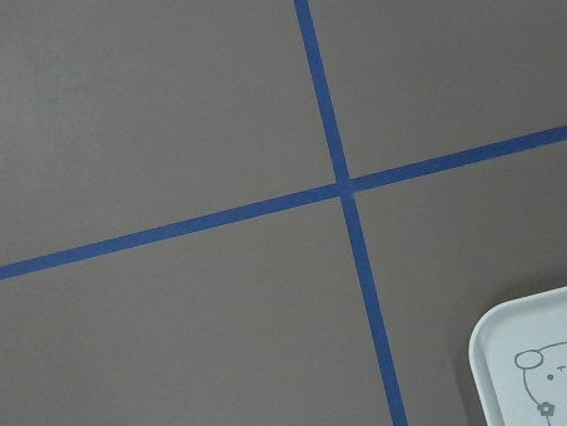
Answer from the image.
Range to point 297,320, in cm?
41.1 cm.
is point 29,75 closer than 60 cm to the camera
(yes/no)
Yes.
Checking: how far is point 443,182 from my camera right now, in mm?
398 mm.
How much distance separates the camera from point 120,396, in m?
0.432 m.
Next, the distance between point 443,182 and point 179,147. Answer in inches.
7.6 in.
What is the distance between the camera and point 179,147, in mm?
437 mm.
